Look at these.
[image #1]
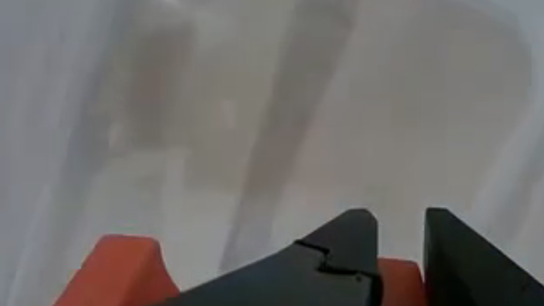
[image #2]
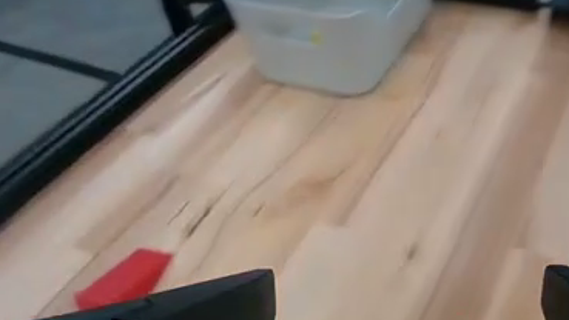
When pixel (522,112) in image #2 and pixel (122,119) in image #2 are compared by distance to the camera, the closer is pixel (522,112) in image #2.
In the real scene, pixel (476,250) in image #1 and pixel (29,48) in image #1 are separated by 12.5cm, point to point.
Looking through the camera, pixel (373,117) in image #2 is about 42.0cm away.
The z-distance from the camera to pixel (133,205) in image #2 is 40.2cm.
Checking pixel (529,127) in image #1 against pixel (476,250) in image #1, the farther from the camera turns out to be pixel (529,127) in image #1.
